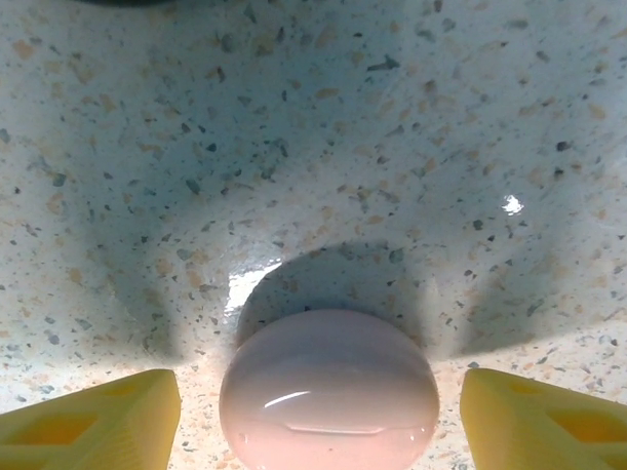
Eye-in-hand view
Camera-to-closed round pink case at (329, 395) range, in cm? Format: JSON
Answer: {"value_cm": 7.8}
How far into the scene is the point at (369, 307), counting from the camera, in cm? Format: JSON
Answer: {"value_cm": 9.2}
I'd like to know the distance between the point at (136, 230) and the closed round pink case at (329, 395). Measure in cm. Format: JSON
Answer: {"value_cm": 5.2}
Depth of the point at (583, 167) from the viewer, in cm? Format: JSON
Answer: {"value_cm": 7.8}
